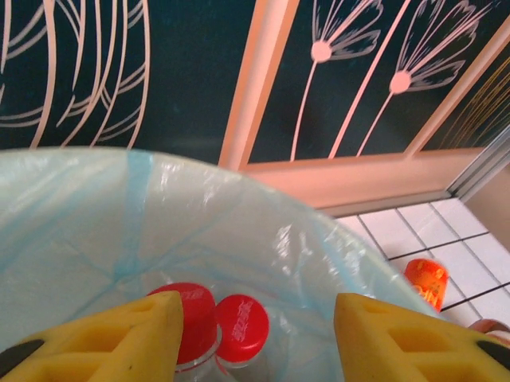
Q1. If this photo were mirrored horizontally, which would appear on the right, the orange bottle at (426, 278) or the liner at (319, 255)?
A1. the liner

Q2. If the liner at (319, 255) and the orange bottle at (426, 278) swapped places, would the liner at (319, 255) end up closer to the camera than it is now?
A2. no

Q3. If the image is given a quarter turn clockwise, would the orange bottle at (426, 278) end up above or below the liner at (319, 255)?
A3. below

Q4. If this scene were split into depth-ordered layers for compositing, would the layer for the liner at (319, 255) sit below the layer for the orange bottle at (426, 278)?
A4. no

